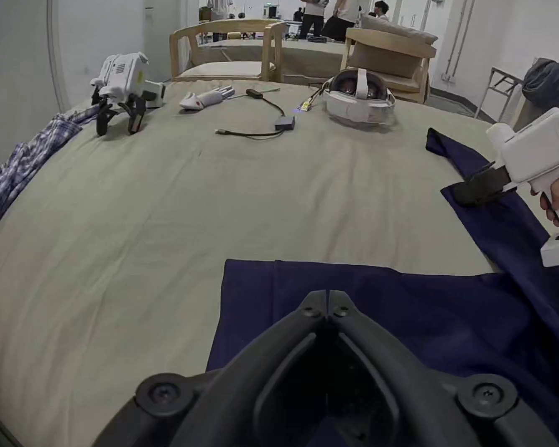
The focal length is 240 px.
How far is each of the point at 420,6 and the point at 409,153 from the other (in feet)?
15.543

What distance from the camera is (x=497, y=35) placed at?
1449mm

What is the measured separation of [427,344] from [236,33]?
3.017 meters

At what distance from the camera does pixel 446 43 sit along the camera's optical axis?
2052mm

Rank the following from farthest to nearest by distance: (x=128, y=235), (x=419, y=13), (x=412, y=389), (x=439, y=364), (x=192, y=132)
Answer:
(x=419, y=13), (x=192, y=132), (x=128, y=235), (x=439, y=364), (x=412, y=389)

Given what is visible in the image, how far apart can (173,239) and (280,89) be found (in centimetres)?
64.1

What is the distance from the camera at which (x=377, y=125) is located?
514 millimetres

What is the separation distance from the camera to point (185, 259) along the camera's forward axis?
262 mm

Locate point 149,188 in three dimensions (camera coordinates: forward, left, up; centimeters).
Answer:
(34.6, 21.0, 4.9)

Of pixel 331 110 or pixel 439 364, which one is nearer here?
pixel 439 364

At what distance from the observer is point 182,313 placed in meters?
0.219

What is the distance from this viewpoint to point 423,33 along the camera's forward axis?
795 millimetres

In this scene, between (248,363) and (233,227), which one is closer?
(248,363)

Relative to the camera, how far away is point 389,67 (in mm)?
1104

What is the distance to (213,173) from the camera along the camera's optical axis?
37.0cm

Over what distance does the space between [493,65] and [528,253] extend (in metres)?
3.500

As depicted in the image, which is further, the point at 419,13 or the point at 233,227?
the point at 419,13

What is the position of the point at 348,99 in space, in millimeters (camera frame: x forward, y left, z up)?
(474, -148, 283)

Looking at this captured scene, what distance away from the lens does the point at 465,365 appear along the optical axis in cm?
14.3

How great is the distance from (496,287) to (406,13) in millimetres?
5711

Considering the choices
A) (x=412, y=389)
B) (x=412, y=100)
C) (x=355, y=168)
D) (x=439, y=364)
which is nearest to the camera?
(x=412, y=389)

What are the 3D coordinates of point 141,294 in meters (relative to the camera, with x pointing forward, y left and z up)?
(0.230, 0.151, -0.079)

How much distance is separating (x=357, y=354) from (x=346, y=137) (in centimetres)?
46.2
